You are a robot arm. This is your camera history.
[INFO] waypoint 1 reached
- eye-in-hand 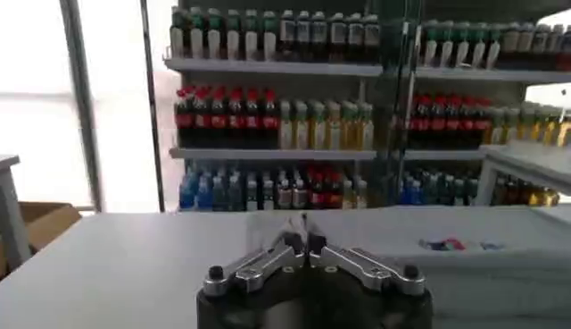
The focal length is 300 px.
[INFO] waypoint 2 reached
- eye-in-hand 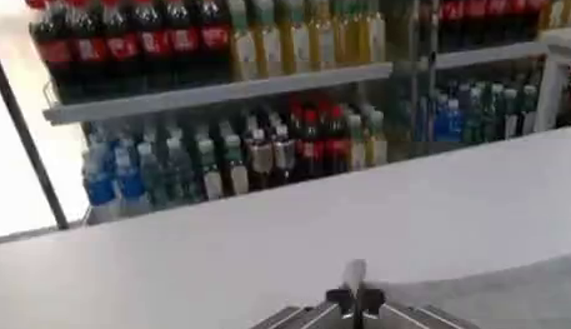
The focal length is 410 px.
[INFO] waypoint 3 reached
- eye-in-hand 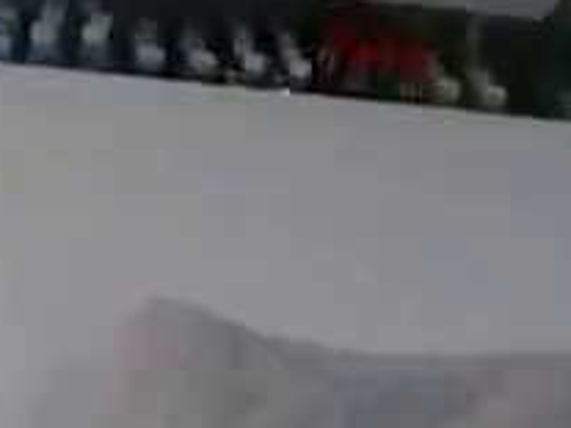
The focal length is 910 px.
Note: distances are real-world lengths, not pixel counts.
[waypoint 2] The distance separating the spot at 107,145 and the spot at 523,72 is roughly 1.4 meters.
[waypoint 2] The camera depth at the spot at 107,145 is 1.2 meters.
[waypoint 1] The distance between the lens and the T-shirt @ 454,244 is 0.4 meters.
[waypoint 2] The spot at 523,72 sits 1.5 meters from the camera.
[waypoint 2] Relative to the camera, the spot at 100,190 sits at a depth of 1.1 meters.
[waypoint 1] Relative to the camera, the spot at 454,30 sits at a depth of 1.2 meters.
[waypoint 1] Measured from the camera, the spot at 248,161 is 1.5 meters away.
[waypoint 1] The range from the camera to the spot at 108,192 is 1.9 meters.
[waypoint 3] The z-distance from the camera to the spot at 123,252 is 0.3 meters.
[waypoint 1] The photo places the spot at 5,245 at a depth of 0.9 meters.
